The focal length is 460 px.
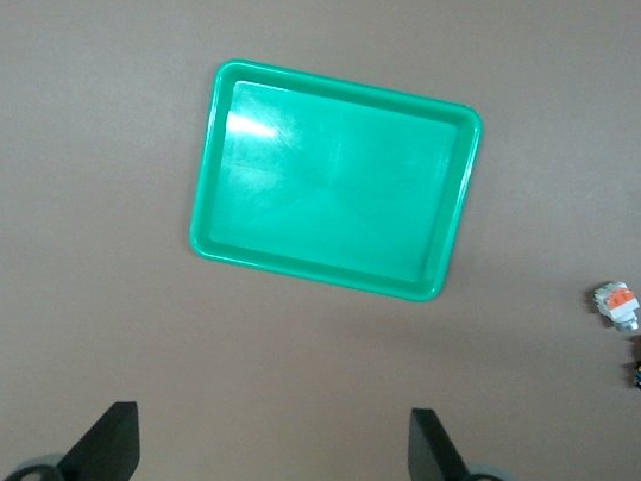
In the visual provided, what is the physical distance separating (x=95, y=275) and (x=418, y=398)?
0.486 m

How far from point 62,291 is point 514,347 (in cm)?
63.8

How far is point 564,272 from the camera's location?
0.636 metres

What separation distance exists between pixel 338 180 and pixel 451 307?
23.4 centimetres

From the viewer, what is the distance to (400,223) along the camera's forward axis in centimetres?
62.1

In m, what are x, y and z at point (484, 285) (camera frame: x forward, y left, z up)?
(0.636, -0.224, -0.061)

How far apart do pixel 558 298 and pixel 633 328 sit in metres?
0.103

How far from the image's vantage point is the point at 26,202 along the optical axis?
0.608 metres

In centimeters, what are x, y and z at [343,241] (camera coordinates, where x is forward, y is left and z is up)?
(62.3, -3.0, -0.1)

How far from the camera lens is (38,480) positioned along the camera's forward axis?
0.326ft

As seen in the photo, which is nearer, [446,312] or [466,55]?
[466,55]

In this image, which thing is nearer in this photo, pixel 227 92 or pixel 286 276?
pixel 227 92

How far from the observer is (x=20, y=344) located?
0.635 metres

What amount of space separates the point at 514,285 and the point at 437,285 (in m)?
0.116

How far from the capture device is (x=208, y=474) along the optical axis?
669 millimetres

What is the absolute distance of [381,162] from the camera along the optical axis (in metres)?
0.609

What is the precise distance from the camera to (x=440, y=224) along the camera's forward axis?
61.1 centimetres

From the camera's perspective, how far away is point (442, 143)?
60.7 cm

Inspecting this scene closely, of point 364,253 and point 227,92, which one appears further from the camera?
point 364,253

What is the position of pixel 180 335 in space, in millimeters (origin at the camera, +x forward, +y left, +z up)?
(638, 198, -133)

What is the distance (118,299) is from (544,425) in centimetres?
63.6
